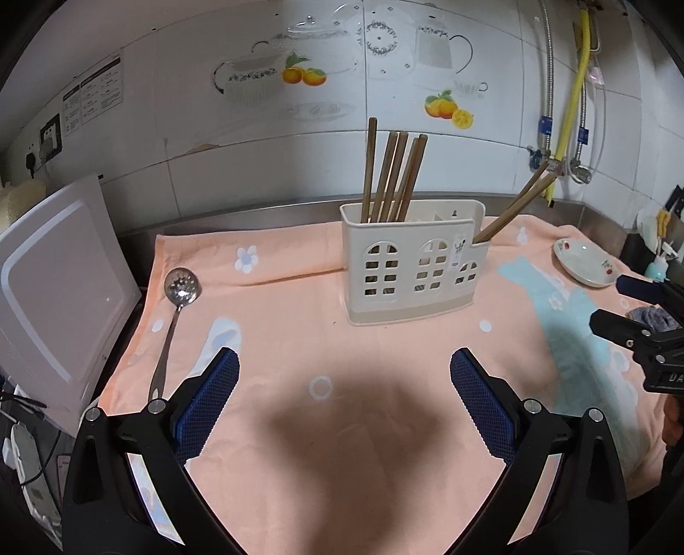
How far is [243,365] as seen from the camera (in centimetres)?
28.5

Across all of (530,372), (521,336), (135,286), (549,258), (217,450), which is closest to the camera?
(217,450)

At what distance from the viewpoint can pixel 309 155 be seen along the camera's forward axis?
37.7 cm

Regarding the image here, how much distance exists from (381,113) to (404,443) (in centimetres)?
43.8

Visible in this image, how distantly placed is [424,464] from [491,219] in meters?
0.449

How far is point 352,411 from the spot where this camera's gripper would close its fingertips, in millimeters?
148

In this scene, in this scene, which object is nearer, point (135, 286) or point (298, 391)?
point (298, 391)

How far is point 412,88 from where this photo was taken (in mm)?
333

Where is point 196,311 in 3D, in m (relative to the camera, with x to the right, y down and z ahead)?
(-0.231, 0.055, 0.362)

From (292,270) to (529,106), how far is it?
57.6cm

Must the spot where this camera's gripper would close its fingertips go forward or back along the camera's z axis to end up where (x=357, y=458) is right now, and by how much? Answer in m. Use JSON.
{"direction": "forward", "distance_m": 0.066}

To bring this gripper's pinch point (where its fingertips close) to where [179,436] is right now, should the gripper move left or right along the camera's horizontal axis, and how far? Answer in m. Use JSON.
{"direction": "left", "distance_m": 0.049}

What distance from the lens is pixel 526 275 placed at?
0.421m

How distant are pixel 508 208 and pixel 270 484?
377 mm

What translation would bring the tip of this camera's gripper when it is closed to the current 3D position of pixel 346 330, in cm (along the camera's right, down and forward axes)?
(0.3, 3.4, 20.2)

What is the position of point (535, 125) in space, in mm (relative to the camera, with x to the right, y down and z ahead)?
(403, -319, 378)

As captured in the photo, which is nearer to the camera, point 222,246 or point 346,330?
point 346,330

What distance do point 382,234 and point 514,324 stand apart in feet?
0.800

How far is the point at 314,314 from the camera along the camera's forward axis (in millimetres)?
358

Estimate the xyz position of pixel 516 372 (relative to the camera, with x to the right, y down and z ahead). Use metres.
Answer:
(0.210, 0.117, 0.257)

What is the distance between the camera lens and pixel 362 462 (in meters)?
0.192

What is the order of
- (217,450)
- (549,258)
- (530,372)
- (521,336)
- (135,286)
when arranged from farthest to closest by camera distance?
1. (549,258)
2. (135,286)
3. (521,336)
4. (530,372)
5. (217,450)

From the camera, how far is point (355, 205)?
1.001 ft

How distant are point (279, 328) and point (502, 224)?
1.027 feet

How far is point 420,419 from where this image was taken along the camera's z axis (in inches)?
8.88

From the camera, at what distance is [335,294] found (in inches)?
15.34

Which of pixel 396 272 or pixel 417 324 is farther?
pixel 417 324
